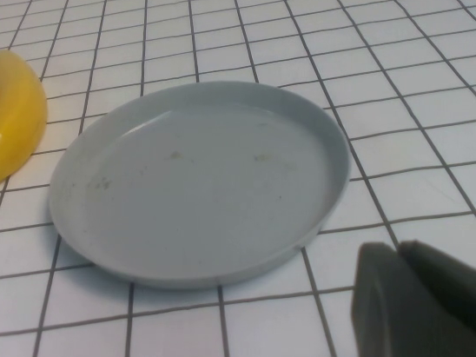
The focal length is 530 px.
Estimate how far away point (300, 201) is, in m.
0.32
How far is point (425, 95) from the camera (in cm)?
38.7
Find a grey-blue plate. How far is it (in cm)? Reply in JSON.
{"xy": [198, 179], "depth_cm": 35.7}
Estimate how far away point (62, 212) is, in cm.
34.1
